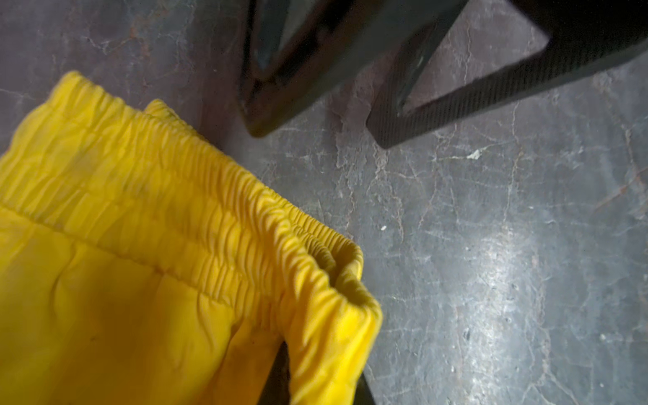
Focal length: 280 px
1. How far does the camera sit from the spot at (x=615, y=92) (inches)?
~6.3 inches
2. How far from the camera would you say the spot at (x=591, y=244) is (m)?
~0.144 meters
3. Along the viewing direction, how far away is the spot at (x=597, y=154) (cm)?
~15.3 centimeters
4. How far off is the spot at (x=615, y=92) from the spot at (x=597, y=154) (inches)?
~1.5 inches
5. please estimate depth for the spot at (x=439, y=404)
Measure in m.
~0.131 meters
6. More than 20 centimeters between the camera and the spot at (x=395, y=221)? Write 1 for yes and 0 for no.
0
